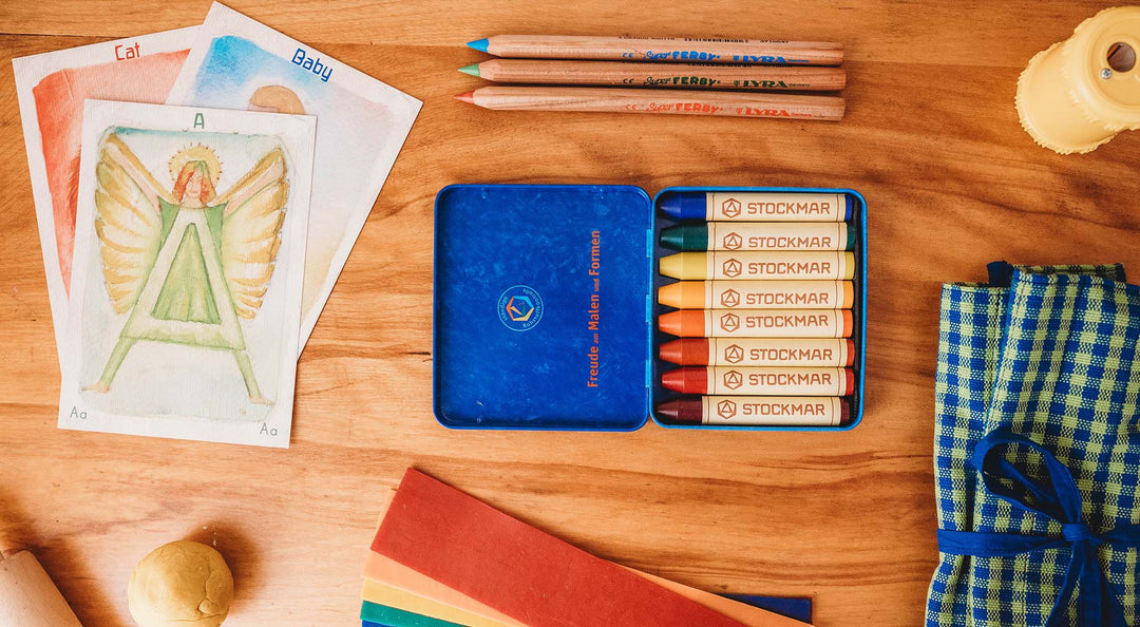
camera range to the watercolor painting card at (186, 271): 348 mm
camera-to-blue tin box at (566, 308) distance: 347 mm
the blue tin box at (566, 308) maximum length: 195 mm
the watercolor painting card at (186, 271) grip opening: 104 mm
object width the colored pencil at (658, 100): 9 mm
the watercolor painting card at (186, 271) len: 151 mm
